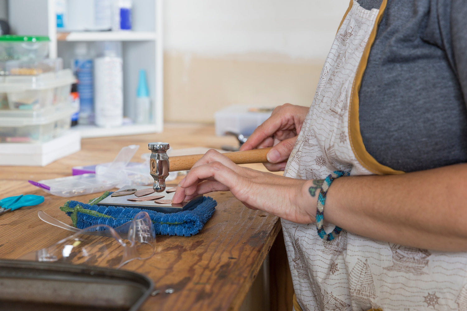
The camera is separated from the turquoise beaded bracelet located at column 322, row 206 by 27.6 in.
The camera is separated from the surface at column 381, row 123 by 26.4 in.
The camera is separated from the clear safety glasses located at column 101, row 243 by 28.8 in.
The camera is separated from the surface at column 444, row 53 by 26.4 in.
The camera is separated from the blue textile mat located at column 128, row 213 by 30.3 in.
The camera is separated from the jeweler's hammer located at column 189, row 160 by 32.7 in.
